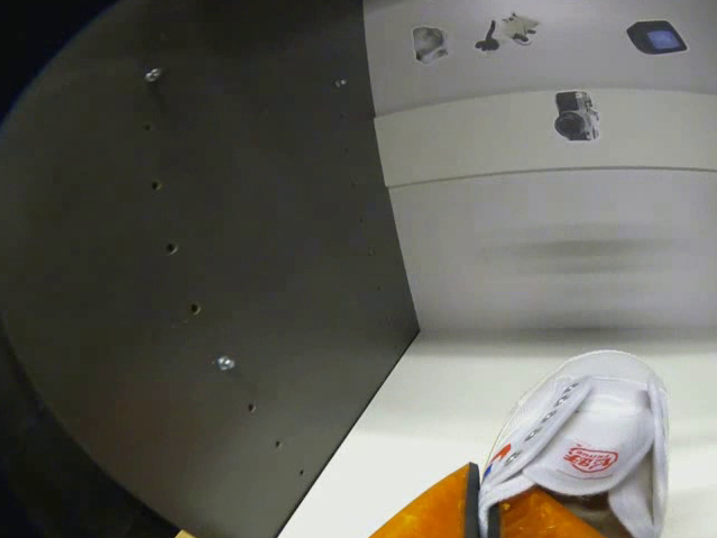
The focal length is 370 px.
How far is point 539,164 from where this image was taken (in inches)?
9.87

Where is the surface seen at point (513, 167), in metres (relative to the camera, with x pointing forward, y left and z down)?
(0.263, -0.115, -0.095)

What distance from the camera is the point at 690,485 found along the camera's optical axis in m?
0.097

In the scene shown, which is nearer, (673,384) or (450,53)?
(673,384)

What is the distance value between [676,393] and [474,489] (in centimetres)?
18.4

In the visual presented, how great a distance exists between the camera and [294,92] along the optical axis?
22.0 cm

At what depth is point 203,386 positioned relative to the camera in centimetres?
15.7

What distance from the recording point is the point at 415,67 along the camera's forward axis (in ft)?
0.910

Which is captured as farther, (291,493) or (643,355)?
(643,355)

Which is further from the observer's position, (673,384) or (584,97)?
(584,97)

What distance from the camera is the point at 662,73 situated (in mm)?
171

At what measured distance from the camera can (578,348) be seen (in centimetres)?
25.9

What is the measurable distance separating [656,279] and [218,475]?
0.343m

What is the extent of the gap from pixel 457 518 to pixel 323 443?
14.9 cm

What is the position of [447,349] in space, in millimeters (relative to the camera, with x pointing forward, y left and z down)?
(319, -79, 84)

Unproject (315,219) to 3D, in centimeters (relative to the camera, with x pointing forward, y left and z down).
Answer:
(24.3, 3.0, -3.7)

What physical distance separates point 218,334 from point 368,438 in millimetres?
137

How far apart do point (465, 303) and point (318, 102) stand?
23.7 centimetres

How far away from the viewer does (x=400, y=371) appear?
0.306 metres

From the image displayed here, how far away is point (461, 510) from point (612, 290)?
0.252 m

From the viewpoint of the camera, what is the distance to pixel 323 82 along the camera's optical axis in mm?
245
